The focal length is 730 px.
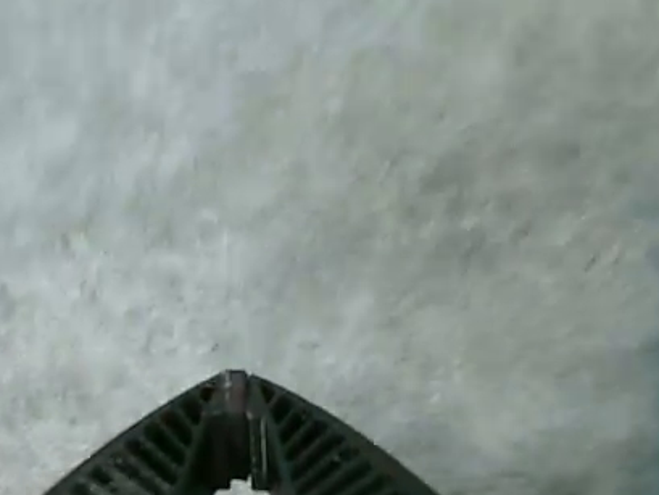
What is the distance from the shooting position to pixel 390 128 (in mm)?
156

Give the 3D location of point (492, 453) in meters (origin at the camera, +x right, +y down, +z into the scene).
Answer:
(0.036, 0.046, 0.165)

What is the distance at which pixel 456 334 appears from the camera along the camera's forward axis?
16.1 cm

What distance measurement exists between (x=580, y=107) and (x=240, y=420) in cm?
9.9

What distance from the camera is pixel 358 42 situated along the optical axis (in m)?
0.154

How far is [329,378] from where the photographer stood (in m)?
0.159

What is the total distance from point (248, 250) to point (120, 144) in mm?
35

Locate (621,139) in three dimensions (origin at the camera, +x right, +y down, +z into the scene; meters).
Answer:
(0.062, -0.023, 0.162)

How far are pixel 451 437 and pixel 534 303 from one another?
34mm

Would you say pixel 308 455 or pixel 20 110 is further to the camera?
pixel 20 110

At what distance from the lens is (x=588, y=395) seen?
0.543 ft

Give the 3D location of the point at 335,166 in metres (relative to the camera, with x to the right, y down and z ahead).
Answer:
(0.001, -0.017, 0.156)

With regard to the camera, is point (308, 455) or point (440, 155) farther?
point (440, 155)

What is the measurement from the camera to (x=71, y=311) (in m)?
0.153

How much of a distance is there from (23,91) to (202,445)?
0.283ft

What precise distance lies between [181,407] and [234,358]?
0.046m

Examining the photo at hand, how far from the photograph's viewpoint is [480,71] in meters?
0.157

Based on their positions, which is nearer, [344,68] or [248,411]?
[248,411]

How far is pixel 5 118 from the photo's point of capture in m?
0.148

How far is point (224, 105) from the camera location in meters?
0.152
